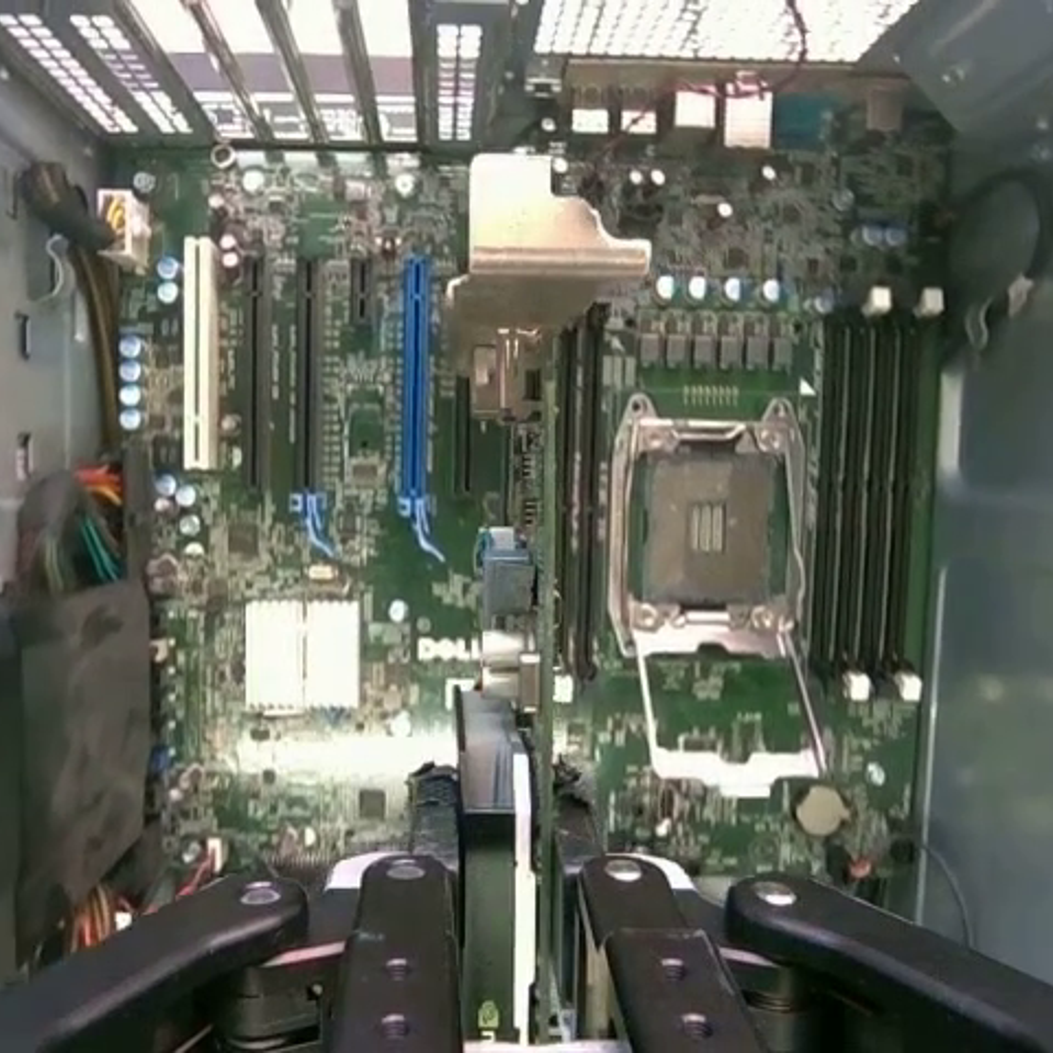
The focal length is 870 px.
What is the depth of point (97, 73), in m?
0.268
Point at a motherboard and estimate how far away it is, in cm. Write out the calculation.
Position in the image: (736, 426)
Edges: (155, 485), (928, 492)
Apparent span = √((928 - 155)² + (492 - 485)²) = 773 px
True span ≈ 30.2 cm
Depth = focal length · true span / apparent span = 870 · 30.2 / 773 = 34.0 cm
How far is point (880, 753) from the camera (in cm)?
35.0
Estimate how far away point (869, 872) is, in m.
0.349
